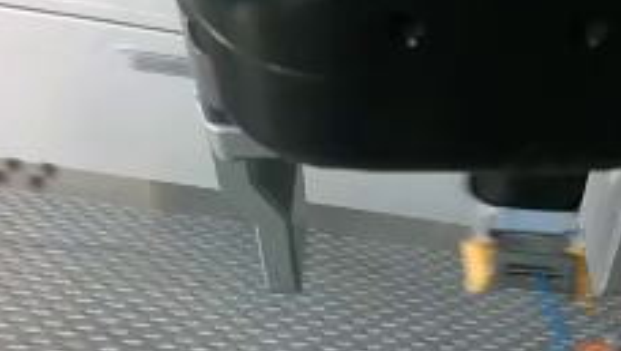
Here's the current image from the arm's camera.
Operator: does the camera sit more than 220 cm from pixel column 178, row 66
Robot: no
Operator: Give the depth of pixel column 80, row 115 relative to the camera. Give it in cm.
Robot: 121.3 cm
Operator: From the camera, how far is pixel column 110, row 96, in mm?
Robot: 1202 mm
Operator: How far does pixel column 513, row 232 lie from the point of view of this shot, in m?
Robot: 0.422 m
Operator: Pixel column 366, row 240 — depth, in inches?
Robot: 27.3 in
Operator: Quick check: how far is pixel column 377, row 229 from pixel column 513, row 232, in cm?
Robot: 29.7 cm
